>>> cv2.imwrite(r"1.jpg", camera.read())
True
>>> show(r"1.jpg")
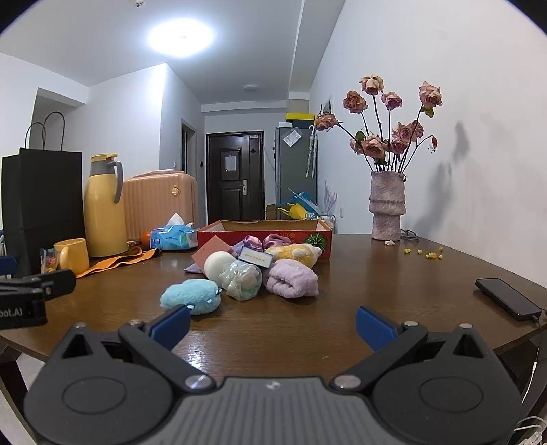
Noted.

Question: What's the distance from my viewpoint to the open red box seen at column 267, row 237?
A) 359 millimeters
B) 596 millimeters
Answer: B) 596 millimeters

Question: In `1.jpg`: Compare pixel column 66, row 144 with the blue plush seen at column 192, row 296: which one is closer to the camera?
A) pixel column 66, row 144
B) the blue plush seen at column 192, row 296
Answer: B) the blue plush seen at column 192, row 296

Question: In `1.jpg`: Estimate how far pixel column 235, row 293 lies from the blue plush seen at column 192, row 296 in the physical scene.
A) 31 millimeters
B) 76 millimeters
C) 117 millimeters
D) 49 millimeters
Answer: B) 76 millimeters

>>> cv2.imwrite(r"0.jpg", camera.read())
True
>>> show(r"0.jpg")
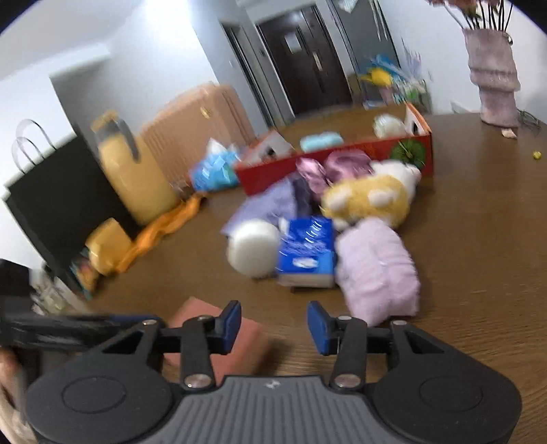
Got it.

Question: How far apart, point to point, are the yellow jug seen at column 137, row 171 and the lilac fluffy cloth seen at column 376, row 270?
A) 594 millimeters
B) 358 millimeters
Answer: A) 594 millimeters

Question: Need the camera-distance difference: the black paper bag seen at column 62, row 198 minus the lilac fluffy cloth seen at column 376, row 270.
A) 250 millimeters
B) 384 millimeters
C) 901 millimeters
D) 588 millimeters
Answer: A) 250 millimeters

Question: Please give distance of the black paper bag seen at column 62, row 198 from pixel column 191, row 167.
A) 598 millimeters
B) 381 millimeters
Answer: B) 381 millimeters

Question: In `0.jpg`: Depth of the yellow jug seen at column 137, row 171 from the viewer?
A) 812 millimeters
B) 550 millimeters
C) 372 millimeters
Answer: B) 550 millimeters

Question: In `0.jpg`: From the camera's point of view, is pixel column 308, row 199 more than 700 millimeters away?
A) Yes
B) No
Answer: B) No

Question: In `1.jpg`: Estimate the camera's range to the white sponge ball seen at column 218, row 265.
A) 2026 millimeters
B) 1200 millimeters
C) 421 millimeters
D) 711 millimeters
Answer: C) 421 millimeters

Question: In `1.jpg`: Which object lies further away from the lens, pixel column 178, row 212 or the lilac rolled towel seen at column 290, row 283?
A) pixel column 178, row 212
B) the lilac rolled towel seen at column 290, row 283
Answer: A) pixel column 178, row 212

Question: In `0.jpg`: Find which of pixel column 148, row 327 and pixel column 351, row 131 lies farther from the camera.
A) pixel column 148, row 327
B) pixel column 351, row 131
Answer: B) pixel column 351, row 131

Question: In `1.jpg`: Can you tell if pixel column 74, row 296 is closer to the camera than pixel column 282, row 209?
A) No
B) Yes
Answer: B) Yes

